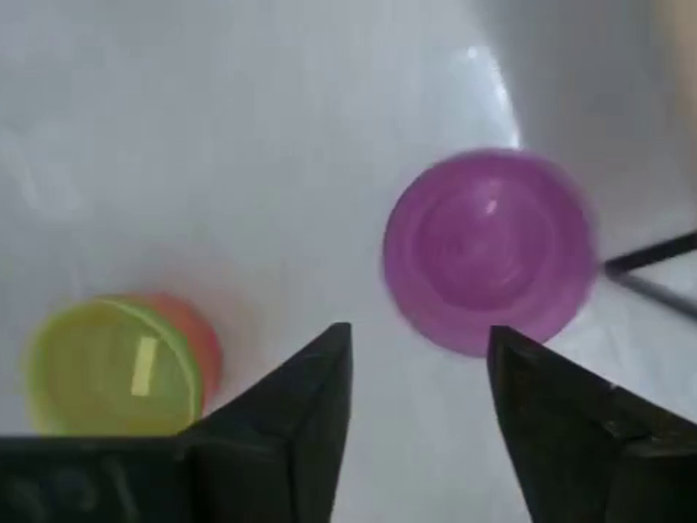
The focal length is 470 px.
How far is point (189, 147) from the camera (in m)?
0.33
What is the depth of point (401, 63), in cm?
29.9
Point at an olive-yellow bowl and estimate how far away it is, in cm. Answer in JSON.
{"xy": [105, 365], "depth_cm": 33.2}
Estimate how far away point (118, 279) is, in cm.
34.8
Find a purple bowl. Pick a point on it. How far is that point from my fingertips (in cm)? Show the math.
Where the fingertips would meet: pixel (423, 343), depth ≈ 10.9 cm
Purple bowl: pixel (490, 252), depth ≈ 30.9 cm
Forward = object depth − fingertip depth = 30.9 − 10.9 = 20.0 cm
Right of the fingertips ≈ 6.3 cm
Down from the fingertips ≈ -2.6 cm
Straight-line distance = √(forward² + right² + down²) = √(20.0² + 6.3² + (-2.6)²) = 21.1 cm
